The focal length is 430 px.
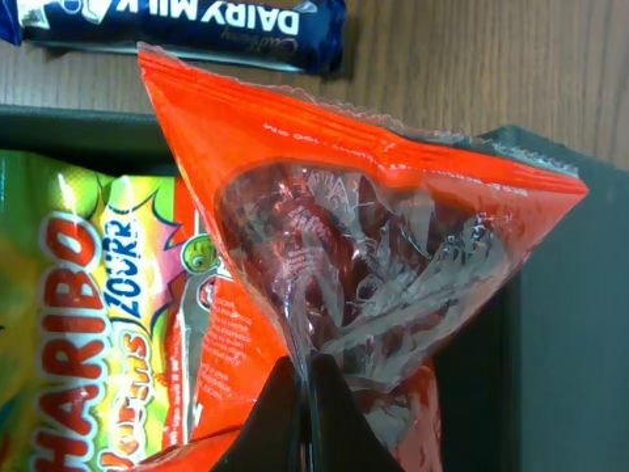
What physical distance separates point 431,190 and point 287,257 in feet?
0.120

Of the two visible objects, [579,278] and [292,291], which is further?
[579,278]

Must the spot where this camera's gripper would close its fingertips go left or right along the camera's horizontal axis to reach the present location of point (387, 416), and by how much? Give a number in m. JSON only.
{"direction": "right", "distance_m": 0.022}

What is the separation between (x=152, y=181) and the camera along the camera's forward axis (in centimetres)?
16.0

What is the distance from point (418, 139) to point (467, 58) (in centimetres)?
16.8

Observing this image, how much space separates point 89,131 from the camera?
0.404 ft

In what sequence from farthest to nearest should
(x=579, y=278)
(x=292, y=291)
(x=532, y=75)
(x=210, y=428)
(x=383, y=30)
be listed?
1. (x=532, y=75)
2. (x=383, y=30)
3. (x=579, y=278)
4. (x=210, y=428)
5. (x=292, y=291)

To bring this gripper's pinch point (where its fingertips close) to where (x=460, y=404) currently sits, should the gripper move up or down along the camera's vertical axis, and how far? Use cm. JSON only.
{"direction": "down", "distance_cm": 3.0}

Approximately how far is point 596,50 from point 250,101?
270 millimetres

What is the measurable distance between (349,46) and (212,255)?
12.8 centimetres

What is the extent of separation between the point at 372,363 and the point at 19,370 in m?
0.138

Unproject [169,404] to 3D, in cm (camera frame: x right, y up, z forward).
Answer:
(-5.7, -6.7, 16.6)

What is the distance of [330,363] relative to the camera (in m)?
0.083

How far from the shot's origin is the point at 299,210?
0.093 m

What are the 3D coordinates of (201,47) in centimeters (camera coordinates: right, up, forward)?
(-4.8, 8.0, 17.9)

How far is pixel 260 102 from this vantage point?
0.300 ft

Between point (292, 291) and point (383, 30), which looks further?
point (383, 30)

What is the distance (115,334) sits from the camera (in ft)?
0.534

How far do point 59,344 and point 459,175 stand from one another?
15.7 centimetres

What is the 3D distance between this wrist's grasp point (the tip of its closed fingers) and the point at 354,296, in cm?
2.4

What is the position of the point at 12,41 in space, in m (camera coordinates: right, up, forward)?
(-0.117, 0.076, 0.159)

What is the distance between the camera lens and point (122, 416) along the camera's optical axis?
16.5cm

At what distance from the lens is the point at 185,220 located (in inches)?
6.43

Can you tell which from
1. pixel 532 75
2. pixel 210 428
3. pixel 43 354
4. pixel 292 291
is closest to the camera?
pixel 292 291

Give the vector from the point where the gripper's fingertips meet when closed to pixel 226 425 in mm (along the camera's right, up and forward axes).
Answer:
(-20, -16, 16)

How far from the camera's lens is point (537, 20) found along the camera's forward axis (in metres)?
0.252

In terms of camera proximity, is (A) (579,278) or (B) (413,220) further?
(A) (579,278)
